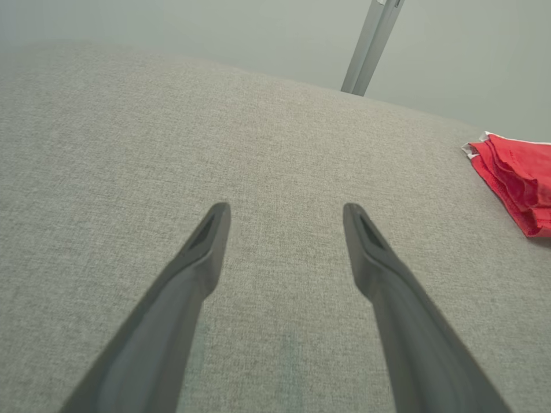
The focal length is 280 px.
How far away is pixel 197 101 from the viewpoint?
289 millimetres

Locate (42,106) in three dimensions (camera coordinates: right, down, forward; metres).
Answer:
(-0.209, -0.090, 0.242)

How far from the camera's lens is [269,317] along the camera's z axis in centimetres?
15.7

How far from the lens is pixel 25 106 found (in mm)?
238

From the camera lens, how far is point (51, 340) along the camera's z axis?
0.429 ft

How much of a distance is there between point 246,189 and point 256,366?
11.8cm

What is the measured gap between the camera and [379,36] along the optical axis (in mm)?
626

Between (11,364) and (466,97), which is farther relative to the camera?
(466,97)

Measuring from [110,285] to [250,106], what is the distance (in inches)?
8.89

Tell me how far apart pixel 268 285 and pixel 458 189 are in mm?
217

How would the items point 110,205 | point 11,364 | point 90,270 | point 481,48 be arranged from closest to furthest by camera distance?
point 11,364
point 90,270
point 110,205
point 481,48

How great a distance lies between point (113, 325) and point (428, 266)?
0.198 m

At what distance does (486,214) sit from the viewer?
0.811 ft

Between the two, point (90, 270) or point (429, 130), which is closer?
point (90, 270)

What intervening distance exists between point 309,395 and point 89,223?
15.8cm

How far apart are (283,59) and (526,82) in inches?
24.59

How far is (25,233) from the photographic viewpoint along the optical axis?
159 millimetres

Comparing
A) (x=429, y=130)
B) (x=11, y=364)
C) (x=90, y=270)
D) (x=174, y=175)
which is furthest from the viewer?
(x=429, y=130)

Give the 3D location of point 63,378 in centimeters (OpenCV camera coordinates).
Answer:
(-9.5, 7.7, 12.4)

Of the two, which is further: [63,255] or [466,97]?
[466,97]

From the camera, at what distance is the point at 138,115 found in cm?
25.3

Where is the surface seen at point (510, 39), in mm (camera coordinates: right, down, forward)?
(554, -392, 606)

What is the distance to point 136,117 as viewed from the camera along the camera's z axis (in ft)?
0.820
